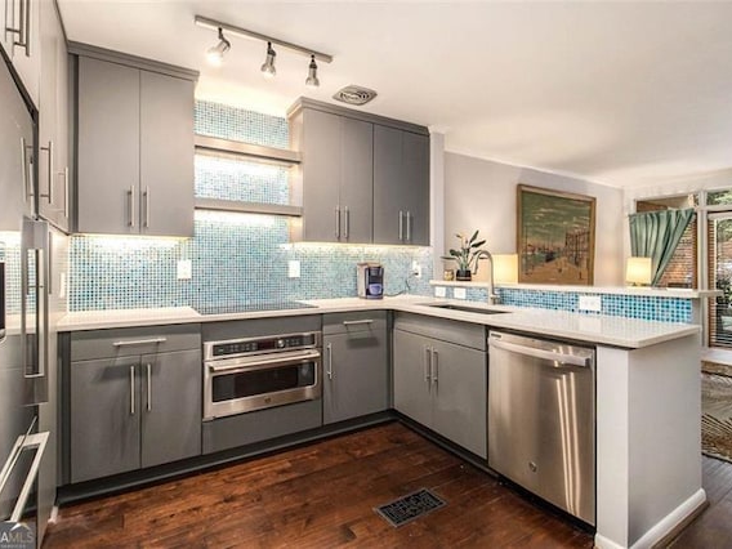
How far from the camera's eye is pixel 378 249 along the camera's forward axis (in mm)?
3675

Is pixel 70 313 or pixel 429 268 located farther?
pixel 429 268

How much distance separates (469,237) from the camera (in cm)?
446

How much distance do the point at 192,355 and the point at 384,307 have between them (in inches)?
53.1

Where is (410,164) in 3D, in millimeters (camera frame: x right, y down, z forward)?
(392, -967, 3555)

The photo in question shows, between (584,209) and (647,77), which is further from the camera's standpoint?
(584,209)

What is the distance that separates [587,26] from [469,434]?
91.6 inches

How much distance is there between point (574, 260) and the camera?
5.45 meters

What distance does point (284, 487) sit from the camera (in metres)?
2.20

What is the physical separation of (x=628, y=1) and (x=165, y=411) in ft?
10.3

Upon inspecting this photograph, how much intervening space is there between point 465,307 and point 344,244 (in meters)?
1.10

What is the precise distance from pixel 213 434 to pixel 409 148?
8.78 feet

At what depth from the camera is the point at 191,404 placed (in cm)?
232

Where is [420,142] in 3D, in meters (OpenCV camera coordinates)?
(0.49, -1.18, 3.61)

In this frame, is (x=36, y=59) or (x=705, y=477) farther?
(x=705, y=477)

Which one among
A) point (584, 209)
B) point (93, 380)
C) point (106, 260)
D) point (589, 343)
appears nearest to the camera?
point (589, 343)

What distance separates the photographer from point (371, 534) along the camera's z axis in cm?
181

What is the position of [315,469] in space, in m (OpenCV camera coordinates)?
(-0.30, 1.16, 2.40)

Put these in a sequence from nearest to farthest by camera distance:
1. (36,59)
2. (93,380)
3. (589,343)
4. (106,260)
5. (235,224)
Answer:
(36,59) < (589,343) < (93,380) < (106,260) < (235,224)

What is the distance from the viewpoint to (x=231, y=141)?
2.87 metres

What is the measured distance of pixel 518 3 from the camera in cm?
193

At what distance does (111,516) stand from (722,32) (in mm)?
4011

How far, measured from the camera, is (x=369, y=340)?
2.99 meters
